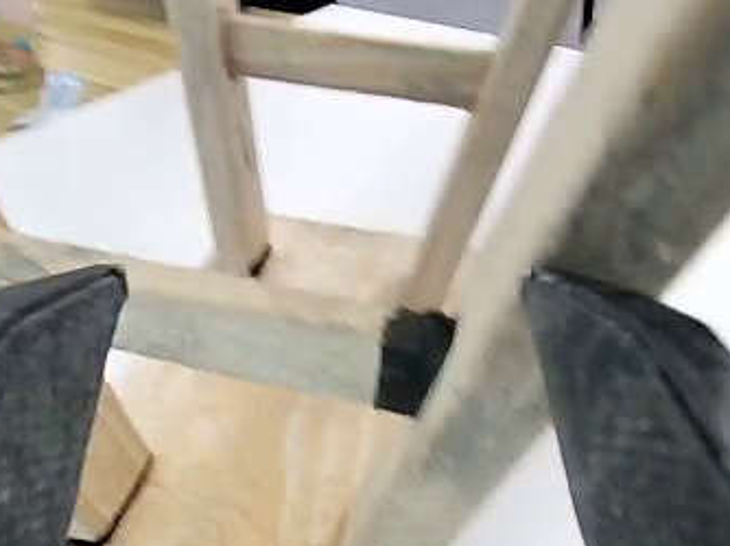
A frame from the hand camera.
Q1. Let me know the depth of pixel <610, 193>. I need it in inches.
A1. ~3.4 inches.

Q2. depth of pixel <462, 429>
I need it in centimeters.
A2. ~12.1 centimeters.

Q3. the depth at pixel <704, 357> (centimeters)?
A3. ~7.2 centimeters.

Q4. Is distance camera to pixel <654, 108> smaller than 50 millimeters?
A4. No.

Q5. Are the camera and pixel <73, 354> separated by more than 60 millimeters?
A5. Yes.

